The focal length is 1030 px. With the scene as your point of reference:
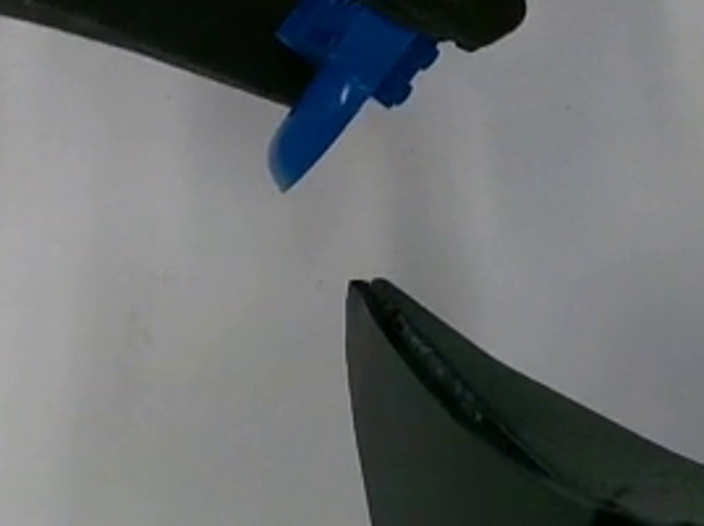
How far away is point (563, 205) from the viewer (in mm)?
328

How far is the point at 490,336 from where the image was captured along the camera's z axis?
0.33 metres

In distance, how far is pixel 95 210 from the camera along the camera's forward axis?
0.38 m

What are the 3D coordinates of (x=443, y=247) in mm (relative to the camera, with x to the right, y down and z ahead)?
(28, -6, 336)

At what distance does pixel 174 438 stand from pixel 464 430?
26.3cm

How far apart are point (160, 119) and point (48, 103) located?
5.4cm

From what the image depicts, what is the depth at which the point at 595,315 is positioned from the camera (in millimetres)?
317

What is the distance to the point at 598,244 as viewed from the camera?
32.2cm

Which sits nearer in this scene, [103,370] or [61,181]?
[103,370]

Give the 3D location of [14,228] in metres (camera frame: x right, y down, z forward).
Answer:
(-0.132, -0.013, 0.389)

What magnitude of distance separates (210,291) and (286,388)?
44mm

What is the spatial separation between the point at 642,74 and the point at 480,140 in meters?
0.05

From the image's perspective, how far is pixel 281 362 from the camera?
1.124ft

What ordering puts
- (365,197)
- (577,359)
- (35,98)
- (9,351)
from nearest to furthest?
(577,359), (365,197), (9,351), (35,98)

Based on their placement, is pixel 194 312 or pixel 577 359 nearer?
pixel 577 359

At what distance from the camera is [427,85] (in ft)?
1.15

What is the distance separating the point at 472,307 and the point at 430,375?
0.22m

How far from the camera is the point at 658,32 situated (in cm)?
33.1

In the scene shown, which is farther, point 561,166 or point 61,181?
point 61,181

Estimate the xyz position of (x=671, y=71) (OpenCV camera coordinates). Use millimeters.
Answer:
(96, -59, 328)

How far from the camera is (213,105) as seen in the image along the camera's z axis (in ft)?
1.23

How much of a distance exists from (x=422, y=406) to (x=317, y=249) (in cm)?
23.6

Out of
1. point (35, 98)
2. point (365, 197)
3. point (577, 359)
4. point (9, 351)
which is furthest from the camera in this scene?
point (35, 98)
